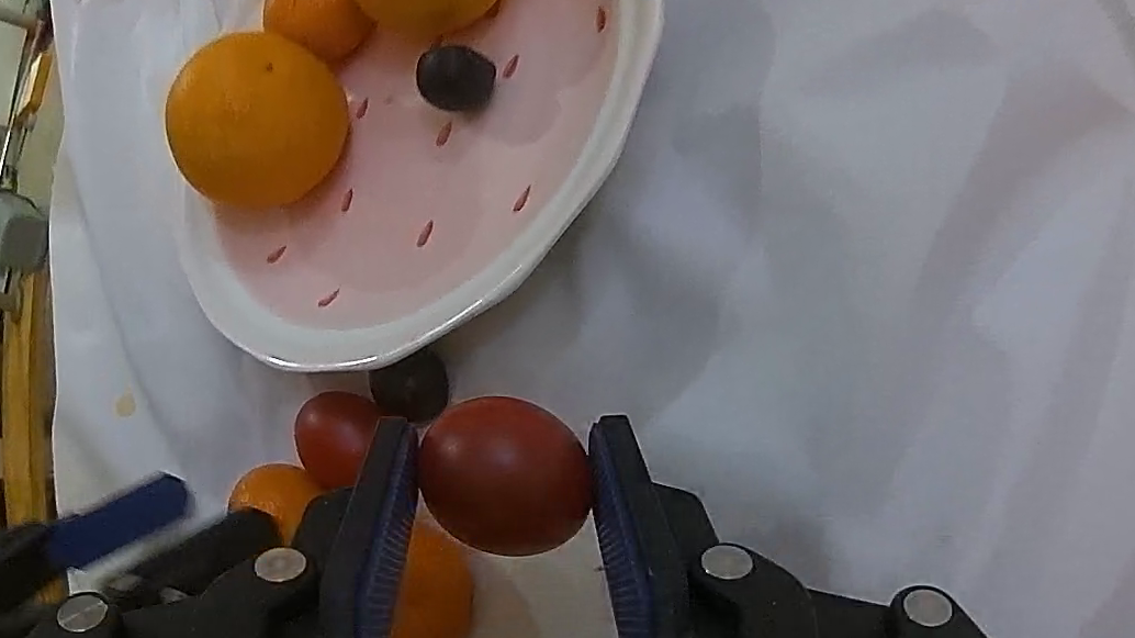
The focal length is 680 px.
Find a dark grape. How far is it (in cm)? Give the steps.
Pixel: (454, 77)
Opposite edges: (416, 70), (495, 88)
Size in pixels = √((495 − 416)² + (88 − 70)²) = 81 px
True size ≈ 2.5 cm
Depth = focal length × true size / size in pixels = 680 × 2.5 / 81 = 21.0 cm
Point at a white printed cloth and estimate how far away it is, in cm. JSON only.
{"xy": [970, 196], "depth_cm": 11.6}
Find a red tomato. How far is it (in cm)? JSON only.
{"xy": [334, 432], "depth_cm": 19.0}
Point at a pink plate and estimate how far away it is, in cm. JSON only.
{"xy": [597, 152], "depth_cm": 15.8}
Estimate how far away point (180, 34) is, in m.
0.296
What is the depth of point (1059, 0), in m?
0.115
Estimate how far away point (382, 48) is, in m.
0.240
